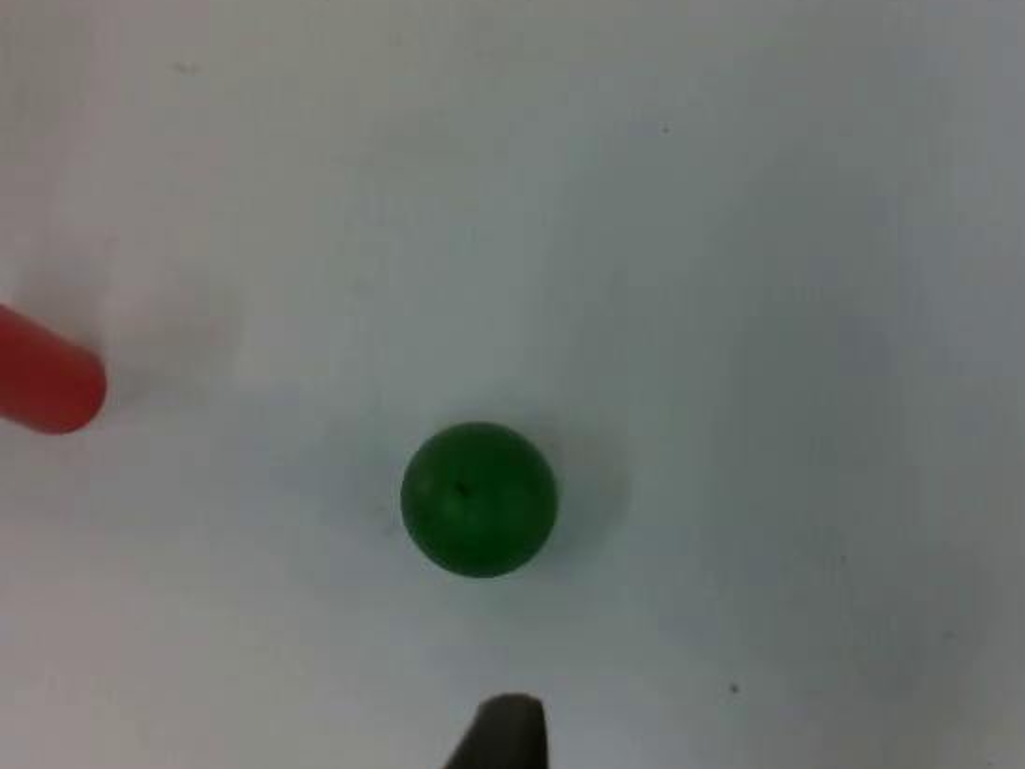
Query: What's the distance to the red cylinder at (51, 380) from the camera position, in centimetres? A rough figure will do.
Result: It's about 33 centimetres away.
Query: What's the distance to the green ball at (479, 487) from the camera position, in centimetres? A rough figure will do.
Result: It's about 31 centimetres away.
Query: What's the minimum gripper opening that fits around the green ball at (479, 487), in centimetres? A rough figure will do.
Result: It measures about 4 centimetres.
